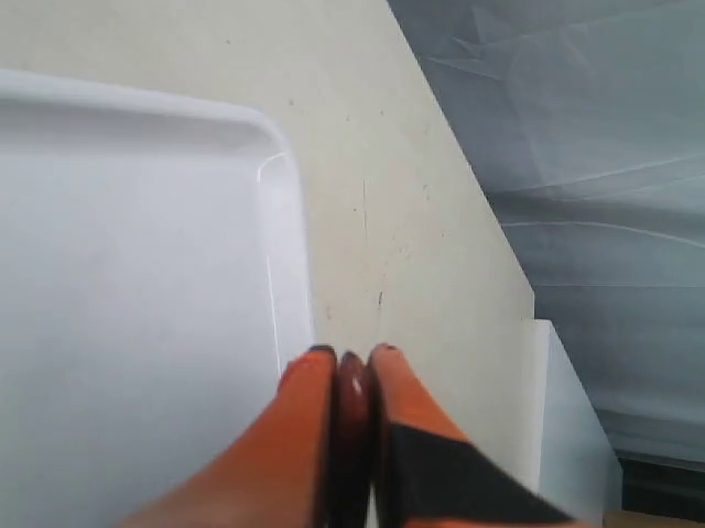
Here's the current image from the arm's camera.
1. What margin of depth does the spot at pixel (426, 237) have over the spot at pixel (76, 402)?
About 23.9 centimeters further away.
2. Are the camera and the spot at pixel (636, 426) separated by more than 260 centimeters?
nope
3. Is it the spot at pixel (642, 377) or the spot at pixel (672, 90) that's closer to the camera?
The closer one is the spot at pixel (672, 90).
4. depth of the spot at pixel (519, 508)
That's 6.3 centimeters.
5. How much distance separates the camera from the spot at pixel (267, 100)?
The camera is 23.0 centimeters from the spot at pixel (267, 100).
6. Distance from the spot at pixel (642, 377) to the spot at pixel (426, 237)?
That's roughly 96.5 centimeters.
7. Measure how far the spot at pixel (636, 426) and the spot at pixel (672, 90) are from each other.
It comes to 124.4 centimeters.
